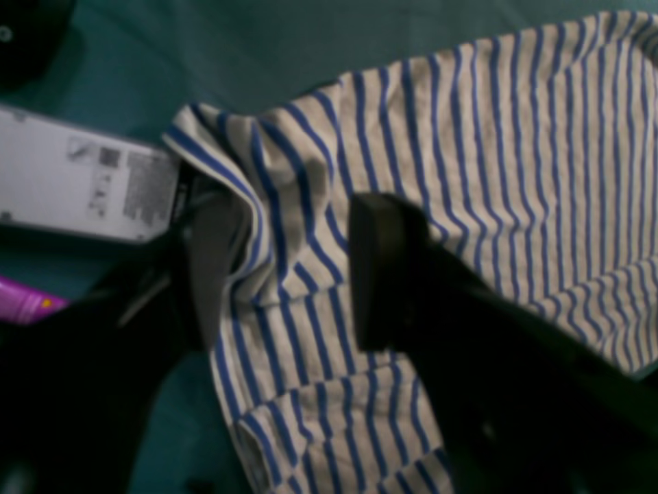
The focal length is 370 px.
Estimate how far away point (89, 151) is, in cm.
16.4
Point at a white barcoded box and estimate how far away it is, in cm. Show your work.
Location: (27, 179)
Edge pixels: (16, 226), (36, 114)
Size in pixels = sqrt((36 - 16)**2 + (226 - 114)**2) = 114 px
Actual size ~ 4.8 cm
Distance = focal length * actual size / size in pixels = 370 * 4.8 / 114 = 15.6 cm
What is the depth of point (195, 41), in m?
0.18
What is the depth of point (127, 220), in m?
0.17
